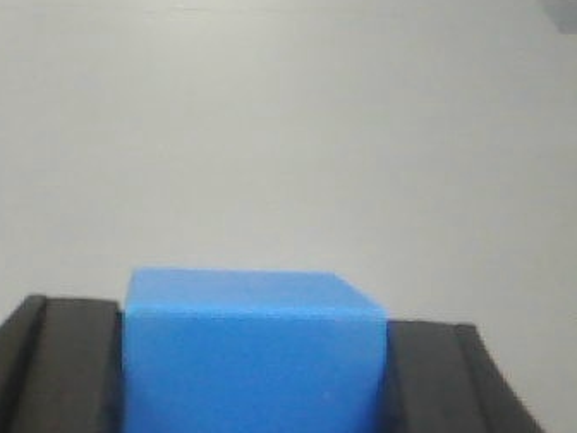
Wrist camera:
distance camera to the spot at (x=208, y=377) = 11cm
viewer distance to the spot at (x=52, y=207) = 140cm
sensor-to-bright blue matte cube at (x=249, y=423) distance = 11cm
